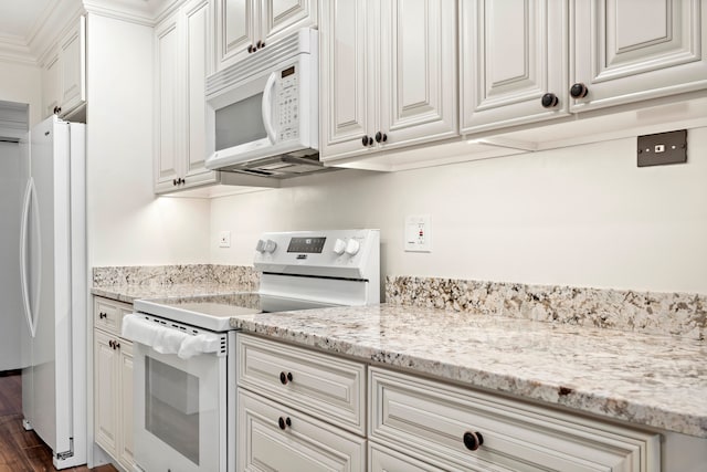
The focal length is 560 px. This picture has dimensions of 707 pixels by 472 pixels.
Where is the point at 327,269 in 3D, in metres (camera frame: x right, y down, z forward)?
(-0.10, 0.12, 2.10)

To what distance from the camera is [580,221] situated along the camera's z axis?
1.50 meters

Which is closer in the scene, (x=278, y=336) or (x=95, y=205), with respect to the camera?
(x=278, y=336)

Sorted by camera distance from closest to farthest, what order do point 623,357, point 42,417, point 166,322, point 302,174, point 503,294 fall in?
1. point 623,357
2. point 503,294
3. point 166,322
4. point 302,174
5. point 42,417

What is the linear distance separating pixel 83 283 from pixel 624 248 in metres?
2.49

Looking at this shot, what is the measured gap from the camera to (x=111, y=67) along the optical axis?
2916mm

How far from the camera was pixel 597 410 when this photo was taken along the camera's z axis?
80 centimetres

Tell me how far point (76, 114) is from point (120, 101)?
14.7 inches

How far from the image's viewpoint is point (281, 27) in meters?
2.04

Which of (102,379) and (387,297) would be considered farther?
(102,379)

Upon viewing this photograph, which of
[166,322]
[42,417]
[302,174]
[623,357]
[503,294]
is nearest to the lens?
[623,357]

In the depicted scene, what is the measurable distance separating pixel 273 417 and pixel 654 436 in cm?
99

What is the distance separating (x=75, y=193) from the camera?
280 centimetres

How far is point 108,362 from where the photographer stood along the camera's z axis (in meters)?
2.63

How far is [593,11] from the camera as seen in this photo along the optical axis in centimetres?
114

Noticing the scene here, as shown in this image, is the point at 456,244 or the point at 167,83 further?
the point at 167,83

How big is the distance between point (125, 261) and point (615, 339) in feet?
8.06

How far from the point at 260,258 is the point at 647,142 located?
1.59 metres

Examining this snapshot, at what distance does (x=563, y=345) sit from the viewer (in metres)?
1.18

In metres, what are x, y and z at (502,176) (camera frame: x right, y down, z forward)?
(0.45, -0.18, 1.71)

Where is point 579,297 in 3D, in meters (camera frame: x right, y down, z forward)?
(0.60, 0.16, 1.49)

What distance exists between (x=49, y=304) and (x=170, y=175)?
0.89 meters

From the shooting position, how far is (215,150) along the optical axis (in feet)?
7.75
